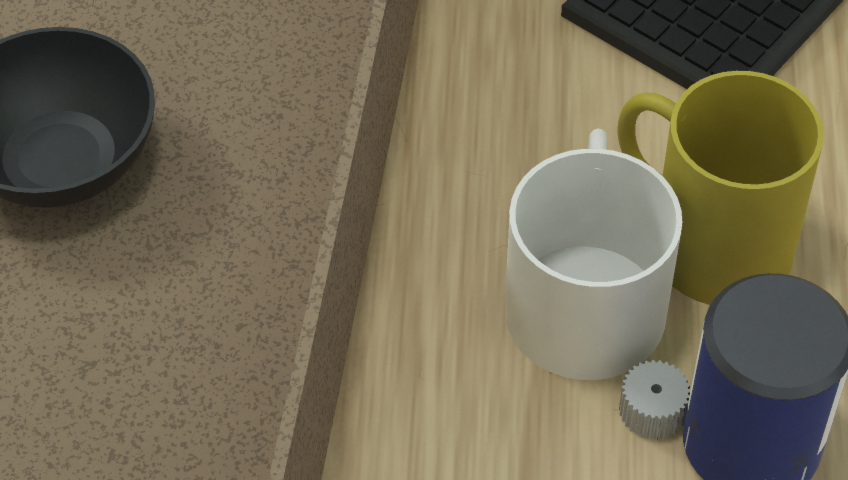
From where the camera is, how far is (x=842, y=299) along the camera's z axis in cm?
111.6

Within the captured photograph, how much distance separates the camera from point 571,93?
120.5 centimetres

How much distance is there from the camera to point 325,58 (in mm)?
1219

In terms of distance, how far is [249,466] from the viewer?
3.449 ft

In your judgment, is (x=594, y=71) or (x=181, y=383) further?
(x=594, y=71)

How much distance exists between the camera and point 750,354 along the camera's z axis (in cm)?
96.4

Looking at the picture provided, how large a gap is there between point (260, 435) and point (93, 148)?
0.726 ft

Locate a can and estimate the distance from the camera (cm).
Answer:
(766, 380), 95.5 cm

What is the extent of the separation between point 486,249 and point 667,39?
18.4 centimetres

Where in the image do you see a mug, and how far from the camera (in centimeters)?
(737, 148), 112.1 centimeters

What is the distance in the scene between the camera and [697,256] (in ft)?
3.558

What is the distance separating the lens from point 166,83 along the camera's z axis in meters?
1.208

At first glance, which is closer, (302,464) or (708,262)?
(302,464)

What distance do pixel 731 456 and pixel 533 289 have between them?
13.3cm

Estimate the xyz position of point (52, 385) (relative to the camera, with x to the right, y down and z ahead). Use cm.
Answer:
(-20.2, 7.9, 108.2)

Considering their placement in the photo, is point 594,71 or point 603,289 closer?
point 603,289

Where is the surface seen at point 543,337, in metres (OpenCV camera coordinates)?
(0.064, 0.052, 1.066)

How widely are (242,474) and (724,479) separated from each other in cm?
25.2

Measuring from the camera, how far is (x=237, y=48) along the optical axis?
1.224 meters
